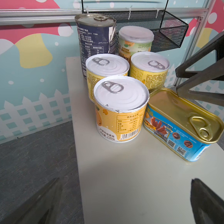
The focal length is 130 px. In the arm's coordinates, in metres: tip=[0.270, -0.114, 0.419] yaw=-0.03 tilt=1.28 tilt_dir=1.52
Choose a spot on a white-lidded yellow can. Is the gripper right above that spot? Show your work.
White-lidded yellow can: at (136, 40)
Spot straight below the gripper: (120, 210)
Gap right in the picture ≈ 0.021 m
Gap up in the picture ≈ 0.243 m
Picture right, in the arm's axes = (cos(yaw), sin(yaw)) = (cos(-0.03), sin(-0.03)) = (1.000, -0.030)
Picture up, in the arm's axes = (-sin(yaw), cos(yaw)) = (0.030, 1.000)
Move = gap right × picture right + gap up × picture up = 0.021 × (1.000, -0.030) + 0.243 × (0.030, 1.000) = (0.028, 0.242) m
Goal = tip + move = (0.270, -0.114) + (0.028, 0.242) = (0.298, 0.128) m
Distance to move = √(0.028² + 0.242²) = 0.244 m
Lined up (within 0.02 m)? 0.244 ≥ 0.02, so no
